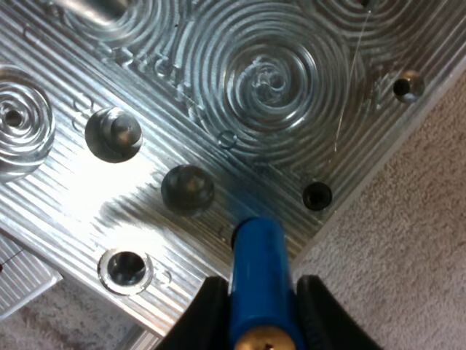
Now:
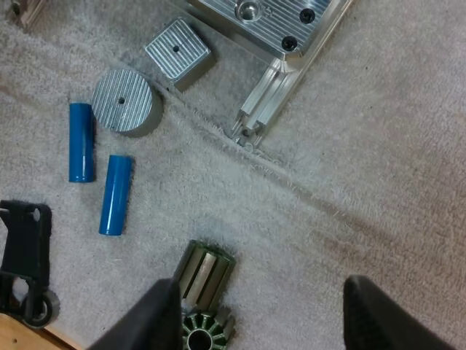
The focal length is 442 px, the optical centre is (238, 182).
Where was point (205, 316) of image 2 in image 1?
out of view
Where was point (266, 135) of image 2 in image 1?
out of view
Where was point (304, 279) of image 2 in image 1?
out of view
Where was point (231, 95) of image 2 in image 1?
[105, 312]
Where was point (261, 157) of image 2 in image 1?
out of view
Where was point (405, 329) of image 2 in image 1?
on the gripper
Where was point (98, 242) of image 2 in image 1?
out of view
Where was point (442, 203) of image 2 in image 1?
out of view
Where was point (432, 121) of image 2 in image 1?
out of view
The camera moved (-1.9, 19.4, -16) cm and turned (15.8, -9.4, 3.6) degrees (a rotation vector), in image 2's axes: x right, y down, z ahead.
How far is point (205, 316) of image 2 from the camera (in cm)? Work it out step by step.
In image 1: out of view, so can't triangulate
Depth by eye ≈ 31.0 cm
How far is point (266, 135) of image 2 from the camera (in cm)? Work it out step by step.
In image 1: out of view, so can't triangulate
Depth by eye ≈ 35.3 cm
